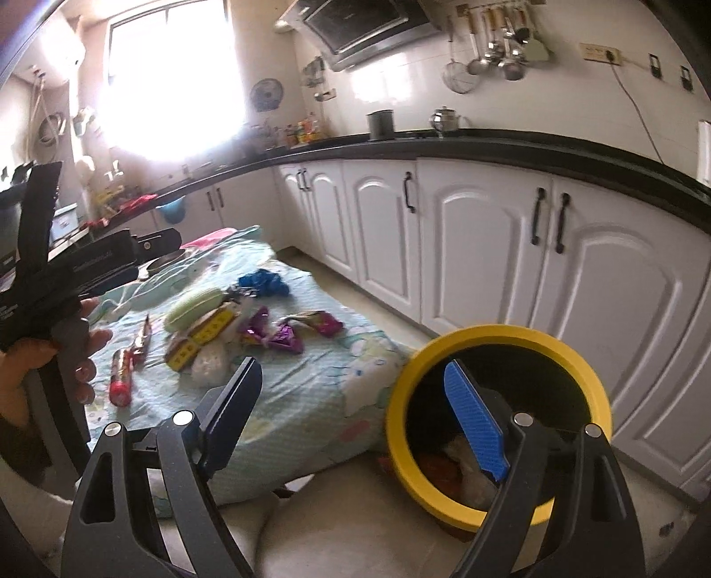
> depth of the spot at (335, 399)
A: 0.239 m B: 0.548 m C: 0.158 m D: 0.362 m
A: 0.239 m
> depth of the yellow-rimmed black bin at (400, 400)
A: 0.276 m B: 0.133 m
A: 0.276 m
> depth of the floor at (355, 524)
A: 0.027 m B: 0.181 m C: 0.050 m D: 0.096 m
B: 0.181 m
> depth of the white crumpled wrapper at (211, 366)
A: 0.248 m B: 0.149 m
A: 0.248 m
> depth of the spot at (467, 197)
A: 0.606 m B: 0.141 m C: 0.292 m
A: 0.606 m
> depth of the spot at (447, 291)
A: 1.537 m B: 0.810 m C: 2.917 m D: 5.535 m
B: 0.810 m
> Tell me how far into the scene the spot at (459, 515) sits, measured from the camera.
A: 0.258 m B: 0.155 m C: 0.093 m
B: 0.155 m
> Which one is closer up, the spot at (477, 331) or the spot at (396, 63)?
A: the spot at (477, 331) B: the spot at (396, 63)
A: the spot at (477, 331)
